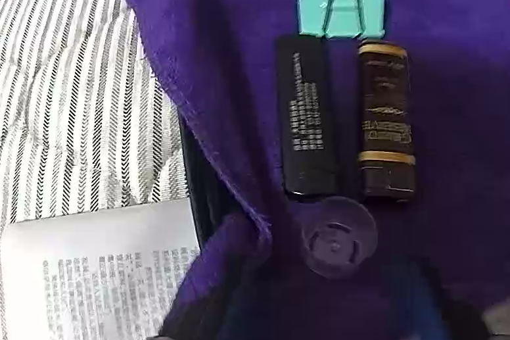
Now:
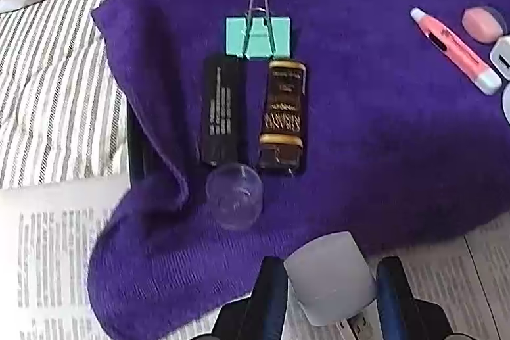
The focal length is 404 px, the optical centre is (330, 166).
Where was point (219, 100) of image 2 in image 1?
[302, 101]
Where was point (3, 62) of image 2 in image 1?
[6, 47]
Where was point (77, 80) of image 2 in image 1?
[102, 67]
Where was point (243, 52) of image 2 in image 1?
[323, 30]
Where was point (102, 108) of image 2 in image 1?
[137, 105]
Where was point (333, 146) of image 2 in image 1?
[447, 162]
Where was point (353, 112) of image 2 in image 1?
[466, 114]
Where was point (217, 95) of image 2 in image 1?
[298, 94]
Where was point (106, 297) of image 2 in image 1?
out of view
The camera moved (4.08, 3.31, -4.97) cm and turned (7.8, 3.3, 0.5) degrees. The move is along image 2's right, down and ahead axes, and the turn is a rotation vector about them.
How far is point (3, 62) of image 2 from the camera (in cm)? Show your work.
Same point in image 1: (6, 47)
Lens distortion: too large to triangulate
Depth ≈ 22.8 cm
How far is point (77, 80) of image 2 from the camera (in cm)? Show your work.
Same point in image 1: (102, 67)
Lens distortion: too large to triangulate
Depth ≈ 23.1 cm
